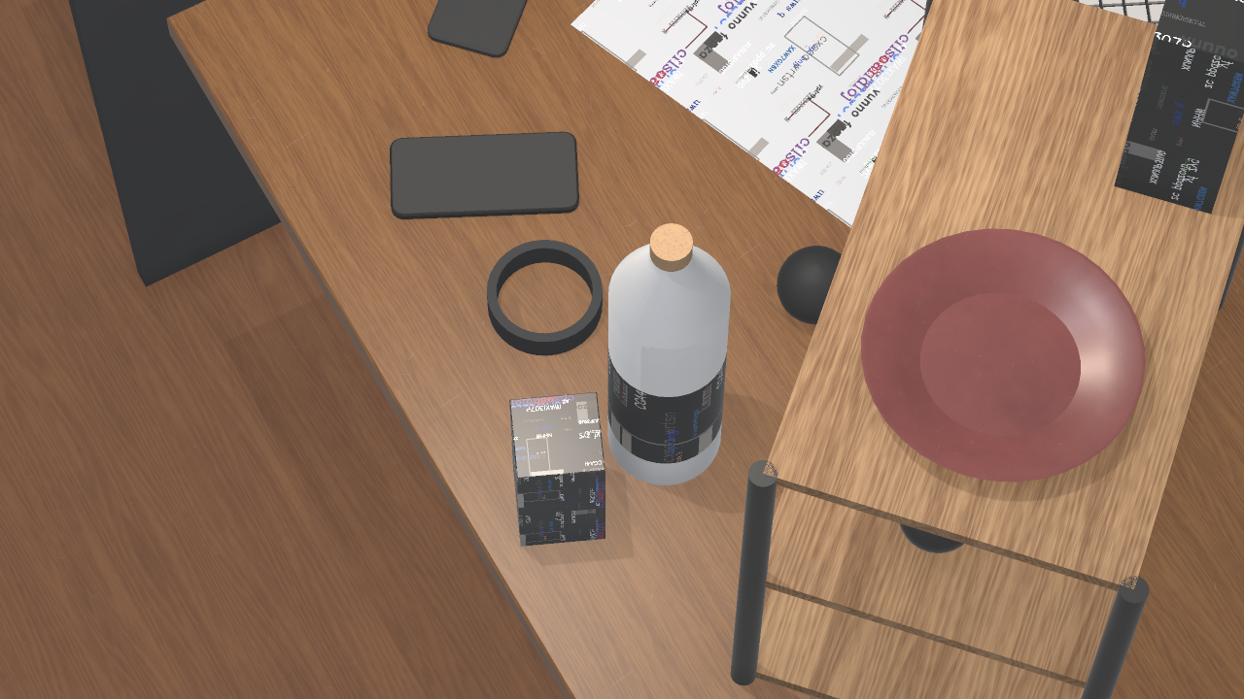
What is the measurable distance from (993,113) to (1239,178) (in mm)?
175

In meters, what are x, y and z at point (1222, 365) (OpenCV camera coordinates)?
(0.472, 0.013, 2.706)

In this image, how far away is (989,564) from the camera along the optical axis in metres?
2.427

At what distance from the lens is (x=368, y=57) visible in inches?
111.47

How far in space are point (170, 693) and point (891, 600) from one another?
1.303m

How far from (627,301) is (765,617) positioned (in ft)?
0.980

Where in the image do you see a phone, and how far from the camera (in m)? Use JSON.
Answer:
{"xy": [484, 175], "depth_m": 2.772}

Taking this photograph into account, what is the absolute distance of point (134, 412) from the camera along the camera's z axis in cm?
367.4

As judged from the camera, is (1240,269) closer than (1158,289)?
No

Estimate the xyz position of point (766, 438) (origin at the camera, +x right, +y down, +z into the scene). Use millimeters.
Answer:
(112, 69, 2676)

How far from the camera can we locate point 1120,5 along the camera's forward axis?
9.323 ft

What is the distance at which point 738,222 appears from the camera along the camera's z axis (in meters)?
2.763

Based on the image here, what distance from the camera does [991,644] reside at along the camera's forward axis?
7.874 feet

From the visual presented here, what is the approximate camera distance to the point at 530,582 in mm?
2620

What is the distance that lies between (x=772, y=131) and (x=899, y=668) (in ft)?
1.578

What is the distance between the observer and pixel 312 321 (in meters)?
3.724

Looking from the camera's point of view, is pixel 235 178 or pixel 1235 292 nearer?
pixel 1235 292

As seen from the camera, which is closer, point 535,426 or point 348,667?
point 535,426
